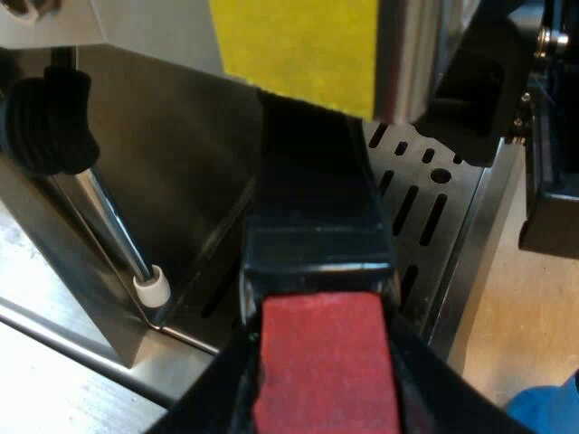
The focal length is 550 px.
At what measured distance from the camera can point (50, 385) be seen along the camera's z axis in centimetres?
24.2

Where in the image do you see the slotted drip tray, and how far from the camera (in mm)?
(424, 208), 287 mm

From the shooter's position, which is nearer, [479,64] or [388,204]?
[479,64]

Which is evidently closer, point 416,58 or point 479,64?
point 416,58

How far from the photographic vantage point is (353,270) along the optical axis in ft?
0.284

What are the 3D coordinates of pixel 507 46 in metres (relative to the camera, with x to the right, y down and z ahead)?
(0.061, -0.053, 0.160)

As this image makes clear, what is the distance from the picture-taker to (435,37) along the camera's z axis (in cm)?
7.2

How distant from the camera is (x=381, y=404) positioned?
0.080 meters

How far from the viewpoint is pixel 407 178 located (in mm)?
300

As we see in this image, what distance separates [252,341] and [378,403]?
1.08 inches

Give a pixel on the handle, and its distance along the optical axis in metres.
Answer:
(317, 208), 0.094 metres

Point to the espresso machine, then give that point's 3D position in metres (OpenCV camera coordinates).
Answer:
(162, 162), at (-0.054, -0.027, 0.219)

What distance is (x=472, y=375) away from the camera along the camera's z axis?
0.288 meters

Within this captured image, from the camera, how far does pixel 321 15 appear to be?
0.073 meters

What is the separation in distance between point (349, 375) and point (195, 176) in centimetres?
17.9

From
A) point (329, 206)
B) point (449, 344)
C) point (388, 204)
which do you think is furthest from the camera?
point (388, 204)

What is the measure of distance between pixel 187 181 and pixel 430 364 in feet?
0.566

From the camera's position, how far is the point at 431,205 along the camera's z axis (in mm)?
288

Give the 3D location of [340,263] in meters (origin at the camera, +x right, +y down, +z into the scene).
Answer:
(0.007, 0.005, 0.086)

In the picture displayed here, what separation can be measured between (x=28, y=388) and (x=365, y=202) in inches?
8.19
